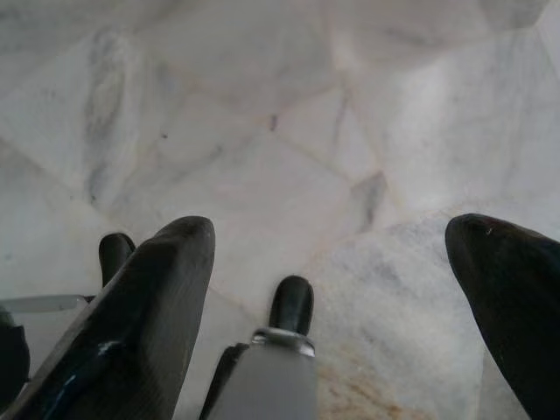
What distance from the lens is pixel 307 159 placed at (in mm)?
671

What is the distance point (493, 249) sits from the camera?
8.0 cm

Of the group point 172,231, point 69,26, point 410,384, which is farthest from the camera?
point 69,26

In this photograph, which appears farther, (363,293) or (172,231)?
(363,293)

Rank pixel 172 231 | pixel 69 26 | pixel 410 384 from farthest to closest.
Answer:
pixel 69 26 > pixel 410 384 > pixel 172 231

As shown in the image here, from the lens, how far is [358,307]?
24.71 inches

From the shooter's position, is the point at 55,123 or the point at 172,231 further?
the point at 55,123

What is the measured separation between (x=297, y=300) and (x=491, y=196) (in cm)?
40.5

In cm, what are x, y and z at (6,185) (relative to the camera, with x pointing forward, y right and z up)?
(70.2, -54.6, 4.2)

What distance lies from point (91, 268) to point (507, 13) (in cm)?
97.0

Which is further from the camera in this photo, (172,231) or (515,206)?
(515,206)

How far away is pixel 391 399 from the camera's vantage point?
0.61 m

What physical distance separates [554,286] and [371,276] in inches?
23.31

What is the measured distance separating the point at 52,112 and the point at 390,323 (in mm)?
780

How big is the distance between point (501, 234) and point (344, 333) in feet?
1.93

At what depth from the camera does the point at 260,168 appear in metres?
0.67

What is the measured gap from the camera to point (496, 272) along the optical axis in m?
0.08

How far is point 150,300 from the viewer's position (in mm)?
60

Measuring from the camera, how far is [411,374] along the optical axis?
610 millimetres

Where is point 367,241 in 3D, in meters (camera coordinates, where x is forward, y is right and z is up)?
(0.643, 0.159, -0.064)

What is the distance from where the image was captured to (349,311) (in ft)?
2.06

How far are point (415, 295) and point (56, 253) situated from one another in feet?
2.22

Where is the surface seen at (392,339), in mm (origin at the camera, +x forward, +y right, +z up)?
(618, 198, -233)
